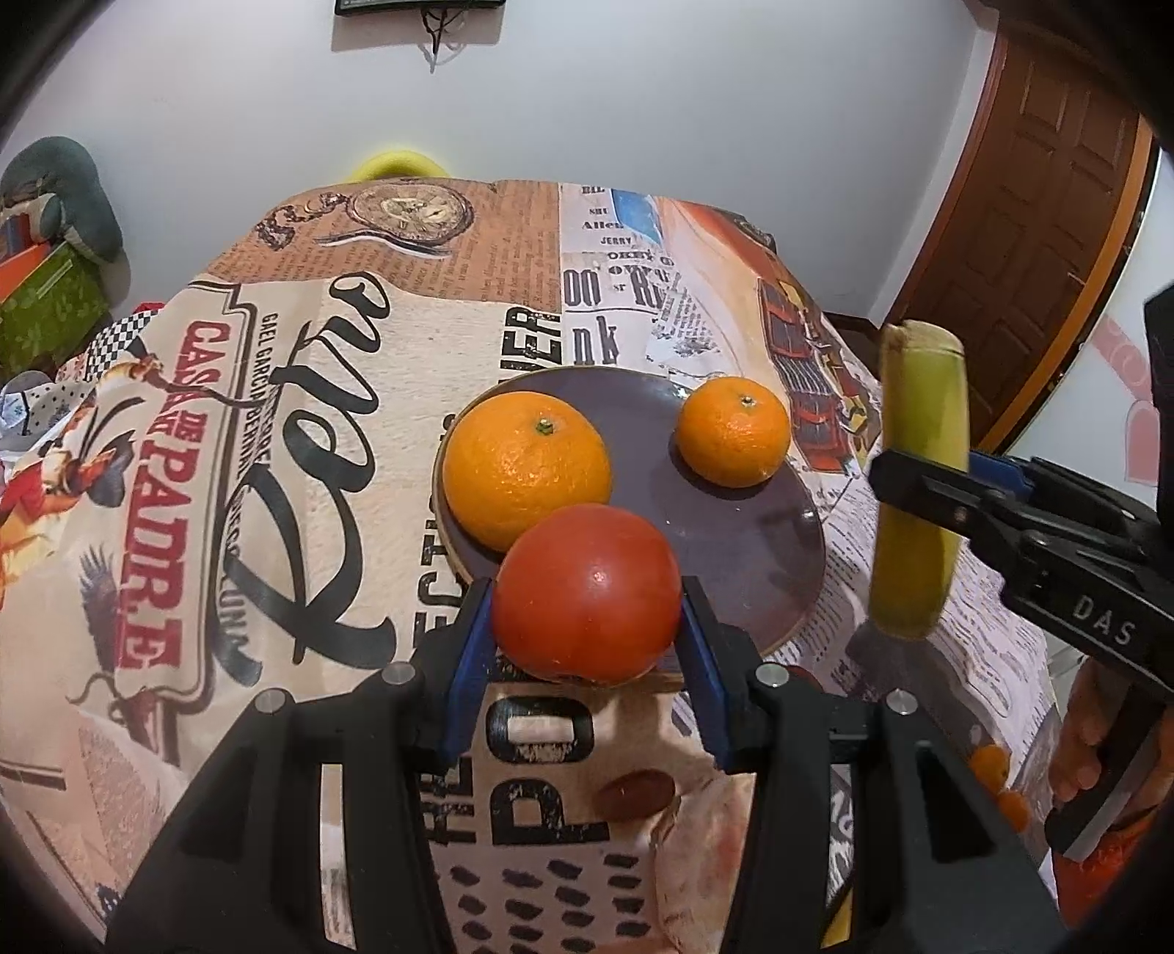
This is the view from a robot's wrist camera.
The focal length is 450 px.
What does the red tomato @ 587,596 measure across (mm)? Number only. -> 45
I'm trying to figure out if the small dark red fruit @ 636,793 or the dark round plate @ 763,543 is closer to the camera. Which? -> small dark red fruit
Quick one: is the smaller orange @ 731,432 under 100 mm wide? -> yes
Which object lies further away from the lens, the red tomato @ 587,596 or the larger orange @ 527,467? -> larger orange
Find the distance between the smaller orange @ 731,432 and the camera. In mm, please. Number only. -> 218
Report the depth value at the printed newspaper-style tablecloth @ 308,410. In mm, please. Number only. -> 208
